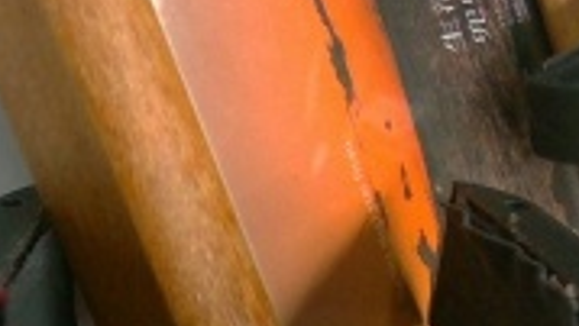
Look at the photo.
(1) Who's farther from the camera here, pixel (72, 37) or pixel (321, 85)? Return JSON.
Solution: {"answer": "pixel (321, 85)"}
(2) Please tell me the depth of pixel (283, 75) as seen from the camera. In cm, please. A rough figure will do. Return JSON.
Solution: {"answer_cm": 9}
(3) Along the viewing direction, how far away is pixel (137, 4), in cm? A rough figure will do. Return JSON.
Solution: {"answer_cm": 7}
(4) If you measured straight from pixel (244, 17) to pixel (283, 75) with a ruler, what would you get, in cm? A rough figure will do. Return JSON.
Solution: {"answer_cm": 1}
